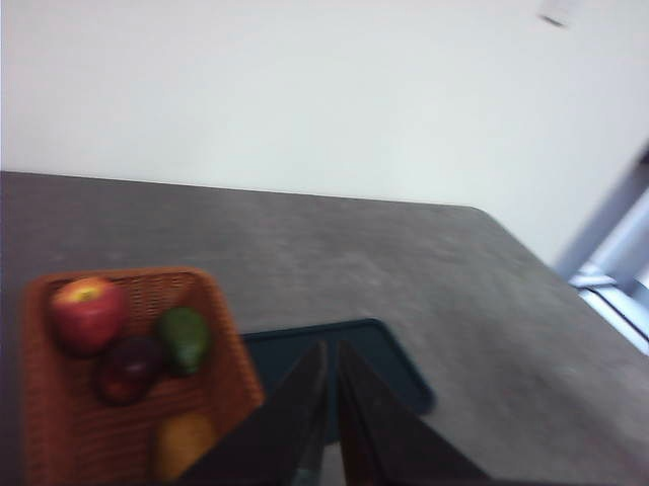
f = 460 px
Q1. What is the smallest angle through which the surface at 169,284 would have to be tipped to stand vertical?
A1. 16°

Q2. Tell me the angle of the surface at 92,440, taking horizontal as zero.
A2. 1°

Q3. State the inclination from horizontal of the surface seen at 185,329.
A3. 9°

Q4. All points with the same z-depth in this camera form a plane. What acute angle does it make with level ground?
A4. 59°

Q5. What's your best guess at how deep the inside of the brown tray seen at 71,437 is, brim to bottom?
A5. 54 millimetres

